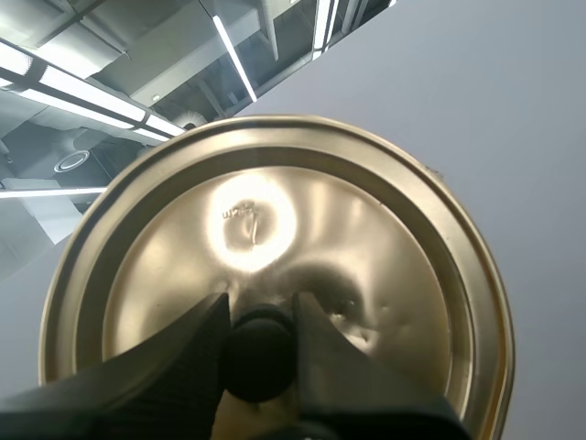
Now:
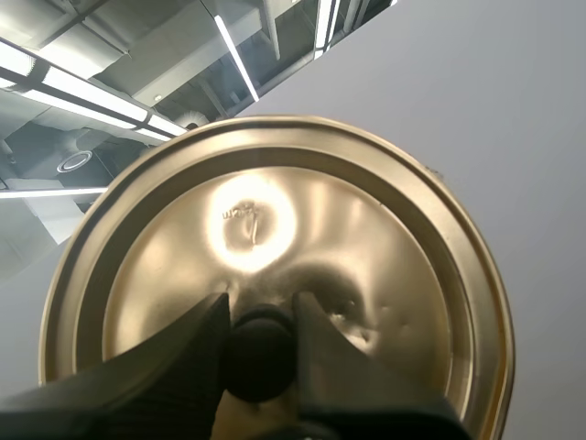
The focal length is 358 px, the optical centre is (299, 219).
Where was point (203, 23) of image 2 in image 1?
[202, 23]
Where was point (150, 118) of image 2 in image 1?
[148, 118]
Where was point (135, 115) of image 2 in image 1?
[133, 114]
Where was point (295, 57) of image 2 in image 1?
[293, 58]
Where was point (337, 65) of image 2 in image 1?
[336, 65]
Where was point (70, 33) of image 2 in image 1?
[67, 32]
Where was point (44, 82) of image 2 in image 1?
[41, 81]
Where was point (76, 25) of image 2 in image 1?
[74, 24]
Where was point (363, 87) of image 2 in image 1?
[361, 87]
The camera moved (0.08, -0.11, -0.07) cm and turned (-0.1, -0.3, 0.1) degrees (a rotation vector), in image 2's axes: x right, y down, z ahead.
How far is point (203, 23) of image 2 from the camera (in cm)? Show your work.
Match in image 1: (202, 23)
Lens distortion: small
Without the rotation = (202, 23) rotated by (0.1, 0.3, -0.1) degrees = (204, 23)
Shift in x = 204 - 203 = 1 px, too small to triangulate
Depth by eye ≈ 216.9 cm
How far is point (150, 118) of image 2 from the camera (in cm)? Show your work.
Match in image 1: (148, 118)
Lens distortion: small
Without the rotation = (148, 118) rotated by (0.1, 0.3, -0.1) degrees = (150, 118)
Shift in x = 150 - 150 = 0 px, too small to triangulate
Depth by eye ≈ 117.2 cm
